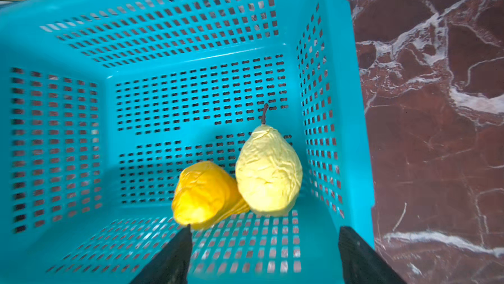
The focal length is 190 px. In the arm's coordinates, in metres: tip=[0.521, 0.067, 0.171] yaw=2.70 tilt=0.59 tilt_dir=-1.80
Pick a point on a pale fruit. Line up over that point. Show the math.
Pale fruit: pixel (268, 170)
Going straight down, the gripper lands at: (277, 198)
Gap right in the image: about -0.010 m
Gap up in the image: about 0.023 m
Image right, in the arm's axes = (cos(yaw), sin(yaw)) = (cos(2.70), sin(2.70)) = (-0.904, 0.427)
Image up, in the arm's axes = (-sin(yaw), cos(yaw)) = (-0.427, -0.904)
Move = gap right * image right + gap up * image up = -0.010 * (-0.904, 0.427) + 0.023 * (-0.427, -0.904) = (-0.001, -0.025) m
Goal = tip + move = (0.521, 0.067) + (-0.001, -0.025) = (0.520, 0.042) m
Length of the move = sqrt((-0.001)^2 + (-0.025)^2) = 0.025 m
Lined up before the move (within 0.02 m)? 0.025 >= 0.02, so no
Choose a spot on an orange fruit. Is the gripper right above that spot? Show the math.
Orange fruit: pixel (204, 193)
Going straight down, the gripper lands at: (277, 198)
Gap right in the image: about -0.073 m
Gap up in the image: about 0.001 m
Image right, in the arm's axes = (cos(yaw), sin(yaw)) = (cos(2.70), sin(2.70)) = (-0.904, 0.427)
Image up, in the arm's axes = (-sin(yaw), cos(yaw)) = (-0.427, -0.904)
Move = gap right * image right + gap up * image up = -0.073 * (-0.904, 0.427) + 0.001 * (-0.427, -0.904) = (0.066, -0.032) m
Goal = tip + move = (0.521, 0.067) + (0.066, -0.032) = (0.587, 0.035) m
Length of the move = sqrt(0.066^2 + (-0.032)^2) = 0.073 m
Lined up (within 0.02 m)? 0.073 >= 0.02, so no
